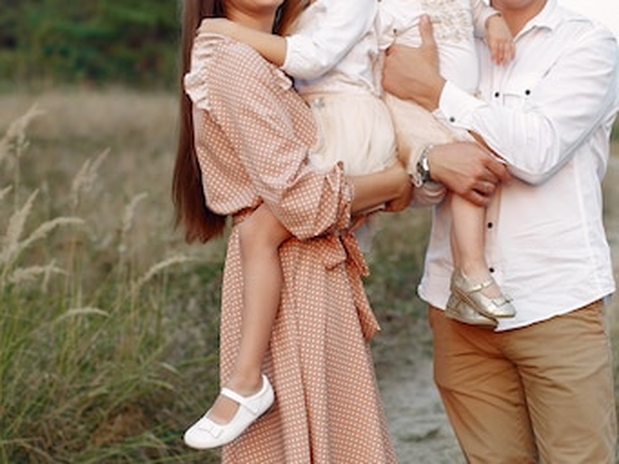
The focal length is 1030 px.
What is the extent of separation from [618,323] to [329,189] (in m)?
4.38

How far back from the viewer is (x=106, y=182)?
35.8 feet

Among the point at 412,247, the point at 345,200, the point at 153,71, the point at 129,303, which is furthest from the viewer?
the point at 153,71

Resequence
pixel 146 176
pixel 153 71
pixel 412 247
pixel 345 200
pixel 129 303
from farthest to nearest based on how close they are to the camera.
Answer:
pixel 153 71 → pixel 146 176 → pixel 412 247 → pixel 129 303 → pixel 345 200

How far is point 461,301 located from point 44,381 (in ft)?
6.94

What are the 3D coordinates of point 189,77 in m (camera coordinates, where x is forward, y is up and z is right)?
(2.78, 0.42, -0.32)

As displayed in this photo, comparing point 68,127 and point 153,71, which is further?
point 153,71

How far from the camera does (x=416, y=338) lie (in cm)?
673

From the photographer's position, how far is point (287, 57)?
2.81 m

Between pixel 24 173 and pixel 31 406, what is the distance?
7.35 meters

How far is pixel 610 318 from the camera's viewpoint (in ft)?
22.0

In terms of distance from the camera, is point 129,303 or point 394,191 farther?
point 129,303

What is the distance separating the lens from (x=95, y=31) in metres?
26.2

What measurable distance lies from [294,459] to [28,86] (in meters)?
18.9

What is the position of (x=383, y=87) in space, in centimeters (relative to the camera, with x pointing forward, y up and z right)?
(308, 43, 22)

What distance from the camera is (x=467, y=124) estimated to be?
9.28ft

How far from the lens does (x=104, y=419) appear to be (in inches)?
175

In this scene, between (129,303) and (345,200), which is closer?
(345,200)

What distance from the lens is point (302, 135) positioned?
2844mm

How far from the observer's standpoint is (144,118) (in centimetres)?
1672

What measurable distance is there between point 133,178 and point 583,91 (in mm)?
8295

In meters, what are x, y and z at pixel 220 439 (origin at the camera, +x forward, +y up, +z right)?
(2.64, -0.52, -0.22)

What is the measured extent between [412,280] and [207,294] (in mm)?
2098
